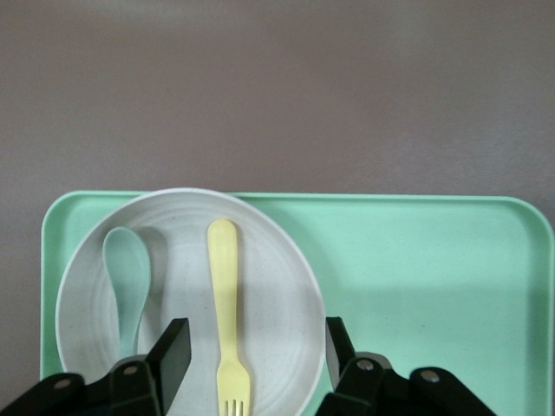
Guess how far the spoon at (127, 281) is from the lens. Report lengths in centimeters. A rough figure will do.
25 centimeters

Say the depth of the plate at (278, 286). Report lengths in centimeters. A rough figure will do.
25 centimeters

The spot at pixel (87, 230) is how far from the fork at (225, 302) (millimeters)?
128 millimeters

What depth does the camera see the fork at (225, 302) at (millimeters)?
248 millimeters

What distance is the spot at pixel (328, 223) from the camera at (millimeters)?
251 millimeters

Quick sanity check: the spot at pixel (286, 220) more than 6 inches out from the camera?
yes

